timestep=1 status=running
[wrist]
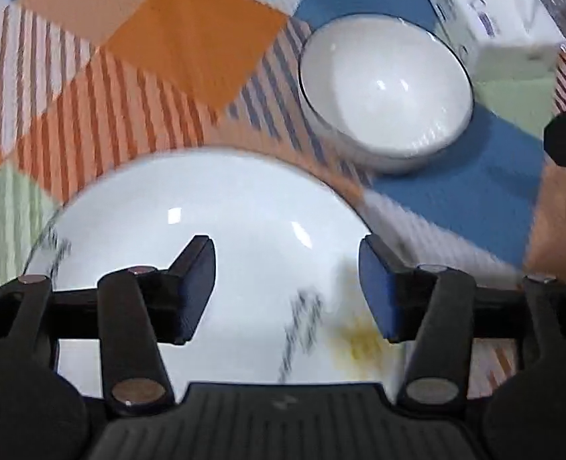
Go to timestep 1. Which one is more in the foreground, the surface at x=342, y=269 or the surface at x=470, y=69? I'd say the surface at x=342, y=269.
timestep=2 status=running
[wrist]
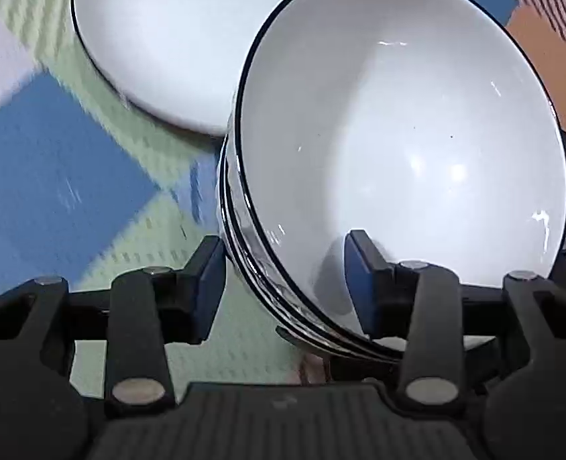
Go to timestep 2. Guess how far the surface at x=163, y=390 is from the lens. The camera is 2.6 inches from the surface at x=163, y=390.
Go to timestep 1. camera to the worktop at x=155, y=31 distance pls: 15.3 inches.
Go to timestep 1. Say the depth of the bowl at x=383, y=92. It's 14.1 inches away.
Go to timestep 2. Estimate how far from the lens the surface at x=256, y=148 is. It's 6.0 inches away.
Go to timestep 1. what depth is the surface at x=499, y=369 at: I'd say 11.8 inches.
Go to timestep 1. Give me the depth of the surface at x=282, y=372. I'd estimate 10.5 inches.
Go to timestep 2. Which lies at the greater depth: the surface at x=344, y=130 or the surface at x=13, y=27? The more distant is the surface at x=13, y=27.
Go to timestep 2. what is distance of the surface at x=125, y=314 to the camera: It's roughly 3.3 inches from the lens.
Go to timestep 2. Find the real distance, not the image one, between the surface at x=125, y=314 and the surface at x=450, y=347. They're about 2.1 inches apart.
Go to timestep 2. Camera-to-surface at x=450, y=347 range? Depth: 2.9 inches.
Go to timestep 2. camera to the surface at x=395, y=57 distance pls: About 6.5 inches.
